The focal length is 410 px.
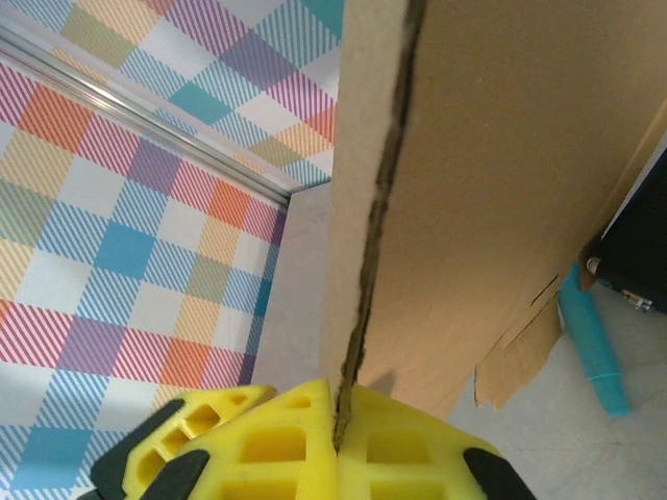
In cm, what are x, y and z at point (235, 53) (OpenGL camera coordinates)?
(-13.7, 28.9, -59.4)

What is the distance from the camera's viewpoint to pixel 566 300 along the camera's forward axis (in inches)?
17.74

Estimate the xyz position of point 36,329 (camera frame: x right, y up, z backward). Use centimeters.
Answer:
(-45.9, -12.3, -63.8)

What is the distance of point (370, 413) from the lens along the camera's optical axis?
7.6cm

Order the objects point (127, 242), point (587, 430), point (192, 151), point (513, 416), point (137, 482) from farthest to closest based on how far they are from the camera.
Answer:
point (192, 151), point (127, 242), point (513, 416), point (587, 430), point (137, 482)

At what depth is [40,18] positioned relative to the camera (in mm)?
595

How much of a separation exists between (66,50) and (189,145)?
0.823ft

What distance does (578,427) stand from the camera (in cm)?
42.8

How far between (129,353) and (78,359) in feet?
0.268

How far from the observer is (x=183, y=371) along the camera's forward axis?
2.629ft

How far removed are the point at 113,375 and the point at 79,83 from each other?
50.9 cm

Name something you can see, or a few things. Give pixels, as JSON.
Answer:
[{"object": "paper box", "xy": [500, 189]}]

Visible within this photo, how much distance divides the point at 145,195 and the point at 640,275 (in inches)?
30.29

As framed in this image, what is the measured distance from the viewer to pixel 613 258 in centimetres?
40.1

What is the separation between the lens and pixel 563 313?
1.496 feet

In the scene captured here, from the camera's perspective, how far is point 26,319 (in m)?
0.629

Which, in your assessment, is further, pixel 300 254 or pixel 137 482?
pixel 300 254

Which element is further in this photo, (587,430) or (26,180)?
(26,180)
